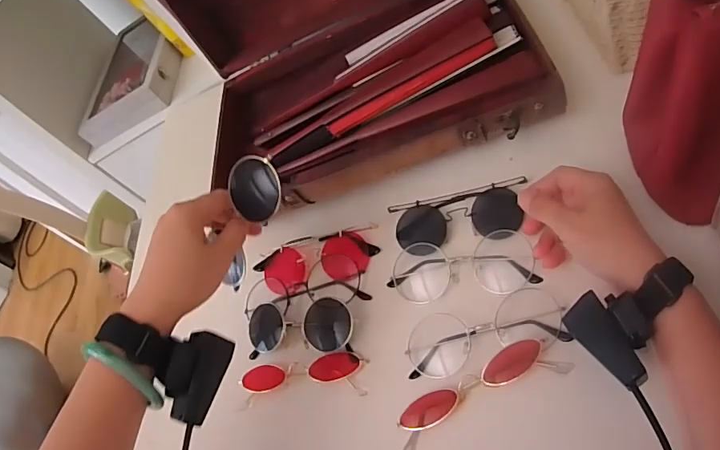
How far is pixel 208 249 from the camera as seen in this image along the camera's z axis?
0.340 metres

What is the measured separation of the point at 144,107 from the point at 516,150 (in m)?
0.600

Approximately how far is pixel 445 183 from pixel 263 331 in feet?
0.730

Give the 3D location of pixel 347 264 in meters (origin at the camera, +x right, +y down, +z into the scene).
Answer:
(-0.011, 0.037, 0.457)

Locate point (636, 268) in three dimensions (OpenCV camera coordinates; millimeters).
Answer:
(180, 30, 285)

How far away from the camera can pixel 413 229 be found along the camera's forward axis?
0.436 m

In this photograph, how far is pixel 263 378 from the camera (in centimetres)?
43.3

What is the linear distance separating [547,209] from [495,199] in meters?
0.078

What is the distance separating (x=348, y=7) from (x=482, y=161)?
0.949 feet

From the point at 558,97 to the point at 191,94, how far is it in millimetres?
559

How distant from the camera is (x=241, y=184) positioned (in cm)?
38.6

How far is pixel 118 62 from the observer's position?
0.871m

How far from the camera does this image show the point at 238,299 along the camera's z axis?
0.479 m

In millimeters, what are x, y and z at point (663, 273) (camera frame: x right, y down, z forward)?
(193, 33, 270)

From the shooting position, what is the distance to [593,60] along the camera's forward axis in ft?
1.475

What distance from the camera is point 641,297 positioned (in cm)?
27.1

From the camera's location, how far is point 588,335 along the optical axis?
0.287 m

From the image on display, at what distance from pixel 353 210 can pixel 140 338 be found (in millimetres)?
240
